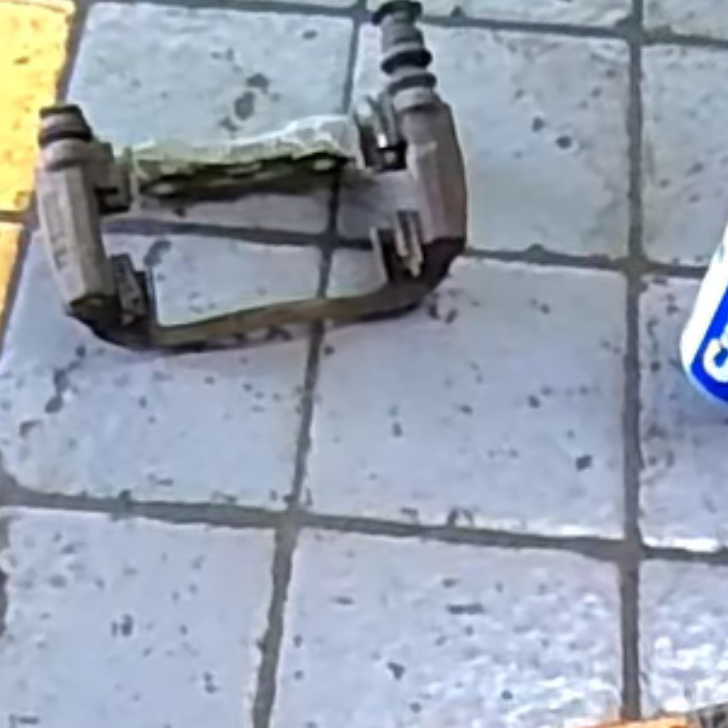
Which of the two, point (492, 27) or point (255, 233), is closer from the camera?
point (255, 233)

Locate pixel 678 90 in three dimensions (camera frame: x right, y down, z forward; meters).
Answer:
(0.169, -0.147, 0.756)

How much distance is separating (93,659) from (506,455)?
0.684 feet

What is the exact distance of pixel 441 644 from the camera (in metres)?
0.59

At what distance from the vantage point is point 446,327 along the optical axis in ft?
2.21

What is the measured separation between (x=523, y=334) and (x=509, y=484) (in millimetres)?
81

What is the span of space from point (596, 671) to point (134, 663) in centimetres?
19.9

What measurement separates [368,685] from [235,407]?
0.492 ft

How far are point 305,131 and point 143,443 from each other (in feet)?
0.58

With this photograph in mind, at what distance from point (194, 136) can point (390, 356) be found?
0.17m

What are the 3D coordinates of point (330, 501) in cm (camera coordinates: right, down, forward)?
(-1.5, 6.3, 62.5)

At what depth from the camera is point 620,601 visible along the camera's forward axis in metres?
0.60

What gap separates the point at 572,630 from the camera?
23.46 inches

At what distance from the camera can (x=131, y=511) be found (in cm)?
62.3

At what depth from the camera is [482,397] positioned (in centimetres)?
65.3

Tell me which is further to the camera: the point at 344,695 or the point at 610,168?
the point at 610,168

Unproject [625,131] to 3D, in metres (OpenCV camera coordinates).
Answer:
(0.138, -0.122, 0.741)

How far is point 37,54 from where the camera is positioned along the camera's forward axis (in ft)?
2.51

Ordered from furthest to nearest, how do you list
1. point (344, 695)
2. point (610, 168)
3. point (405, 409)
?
point (610, 168)
point (405, 409)
point (344, 695)

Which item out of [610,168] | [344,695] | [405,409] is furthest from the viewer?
[610,168]

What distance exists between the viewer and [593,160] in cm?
73.1

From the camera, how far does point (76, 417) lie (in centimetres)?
64.8

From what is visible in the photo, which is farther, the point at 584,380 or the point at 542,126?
the point at 542,126
